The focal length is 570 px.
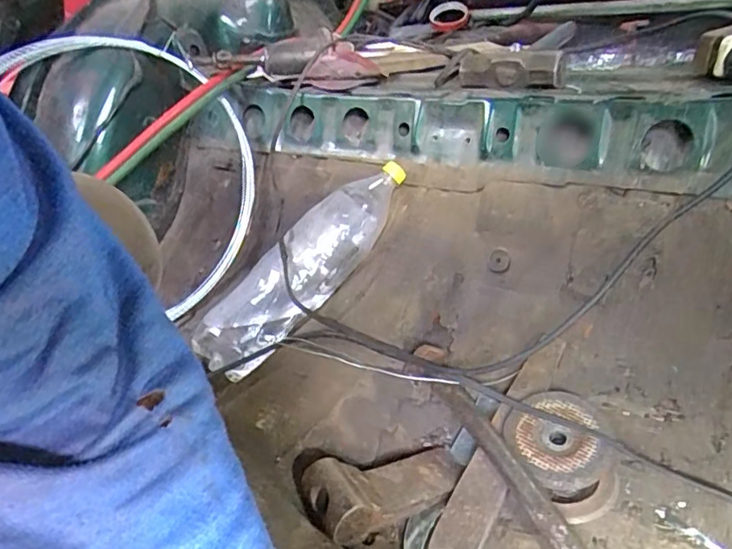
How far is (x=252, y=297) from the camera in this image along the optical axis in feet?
2.352

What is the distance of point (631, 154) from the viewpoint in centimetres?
59.0

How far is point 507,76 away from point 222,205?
0.512 m

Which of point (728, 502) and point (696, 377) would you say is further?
point (696, 377)

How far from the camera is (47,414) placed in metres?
0.191

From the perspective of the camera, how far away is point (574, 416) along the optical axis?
1.699 ft

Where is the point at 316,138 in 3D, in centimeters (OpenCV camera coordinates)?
(-7.4, -20.8, 86.6)

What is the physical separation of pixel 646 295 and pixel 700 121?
0.181 metres

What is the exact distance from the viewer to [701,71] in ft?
2.003

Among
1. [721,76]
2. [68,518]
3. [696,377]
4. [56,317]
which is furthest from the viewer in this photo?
[721,76]

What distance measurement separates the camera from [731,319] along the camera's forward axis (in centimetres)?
52.7

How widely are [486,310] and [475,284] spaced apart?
0.039 metres

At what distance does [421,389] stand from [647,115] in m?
0.368

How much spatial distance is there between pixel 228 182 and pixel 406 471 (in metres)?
0.617

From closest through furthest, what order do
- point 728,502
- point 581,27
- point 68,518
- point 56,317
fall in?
point 68,518
point 56,317
point 728,502
point 581,27

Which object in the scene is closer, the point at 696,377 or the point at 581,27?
the point at 696,377

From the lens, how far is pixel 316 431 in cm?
52.3

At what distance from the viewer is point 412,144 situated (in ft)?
2.519

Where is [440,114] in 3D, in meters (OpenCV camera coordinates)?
(0.097, -0.207, 0.730)

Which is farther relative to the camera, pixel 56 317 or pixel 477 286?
pixel 477 286

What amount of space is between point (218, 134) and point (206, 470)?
89.8cm

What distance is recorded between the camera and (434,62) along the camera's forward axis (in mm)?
884

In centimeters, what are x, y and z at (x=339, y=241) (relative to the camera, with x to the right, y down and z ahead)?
(-3.3, -4.1, 71.1)
